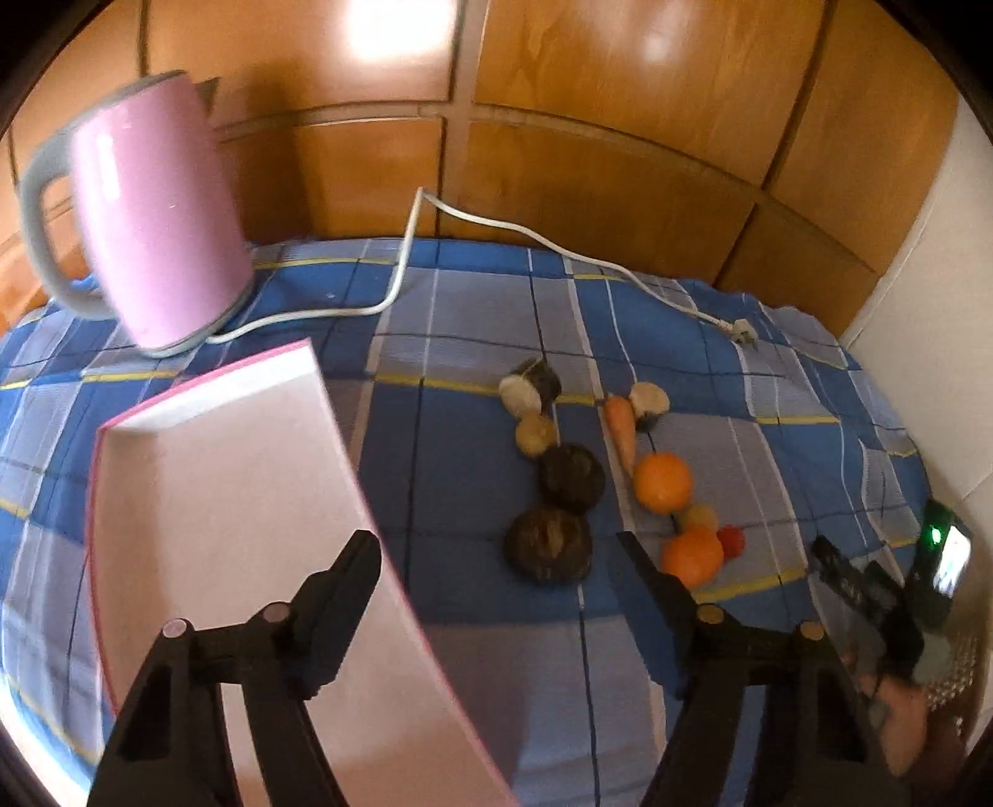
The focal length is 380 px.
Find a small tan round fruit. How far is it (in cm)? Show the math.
Pixel: (535, 432)
Edge pixels: (525, 454), (546, 416)
Size in pixels = √((546 − 525)² + (454 − 416)²) = 43 px
Physical size ≈ 2.8 cm
Depth = focal length × physical size / size in pixels = 380 × 2.8 / 43 = 24.7 cm
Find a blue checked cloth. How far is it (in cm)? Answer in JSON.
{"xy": [787, 438], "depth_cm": 30.9}
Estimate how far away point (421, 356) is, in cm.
28.2
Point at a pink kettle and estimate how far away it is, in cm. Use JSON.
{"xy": [184, 275], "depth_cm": 21.3}
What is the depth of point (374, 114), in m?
0.276
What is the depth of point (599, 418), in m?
0.282
